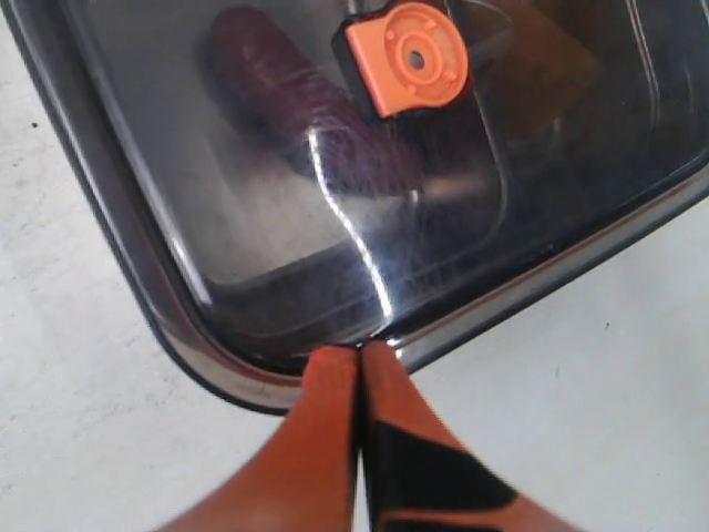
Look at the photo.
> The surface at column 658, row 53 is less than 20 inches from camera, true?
yes
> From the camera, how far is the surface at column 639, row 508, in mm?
283 millimeters
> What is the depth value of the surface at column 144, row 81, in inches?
8 inches
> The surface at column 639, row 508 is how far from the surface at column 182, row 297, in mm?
271 millimeters
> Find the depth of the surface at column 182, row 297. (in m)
0.13 meters
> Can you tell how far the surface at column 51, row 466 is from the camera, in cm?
18 centimeters
